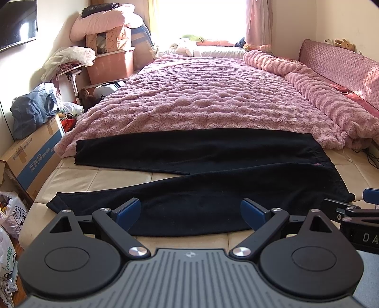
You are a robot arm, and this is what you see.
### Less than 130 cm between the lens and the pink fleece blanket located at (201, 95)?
yes

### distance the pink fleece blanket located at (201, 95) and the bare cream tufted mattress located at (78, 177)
63.7 cm

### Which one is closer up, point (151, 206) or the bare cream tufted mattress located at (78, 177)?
point (151, 206)

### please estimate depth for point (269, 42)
186.9 cm

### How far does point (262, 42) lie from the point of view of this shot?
188.6 cm

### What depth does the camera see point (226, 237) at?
35.0 cm

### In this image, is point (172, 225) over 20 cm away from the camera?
yes

